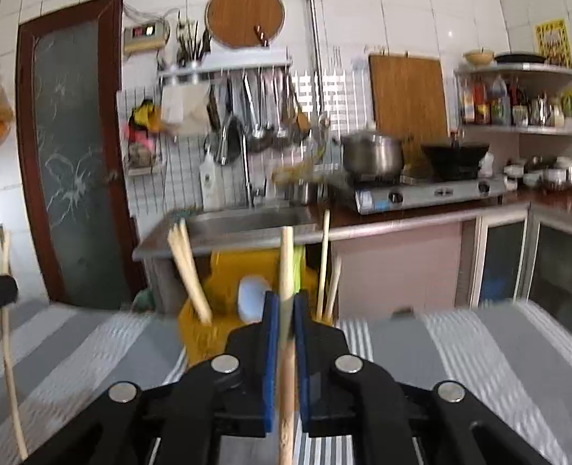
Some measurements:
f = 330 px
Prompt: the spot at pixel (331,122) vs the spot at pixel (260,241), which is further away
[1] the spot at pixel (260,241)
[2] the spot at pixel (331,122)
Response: [2] the spot at pixel (331,122)

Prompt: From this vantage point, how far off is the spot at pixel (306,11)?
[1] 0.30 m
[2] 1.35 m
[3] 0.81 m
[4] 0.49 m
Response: [2] 1.35 m

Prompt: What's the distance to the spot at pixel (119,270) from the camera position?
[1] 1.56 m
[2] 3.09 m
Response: [1] 1.56 m

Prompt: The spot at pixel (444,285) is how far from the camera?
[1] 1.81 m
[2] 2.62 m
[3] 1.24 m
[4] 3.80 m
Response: [3] 1.24 m

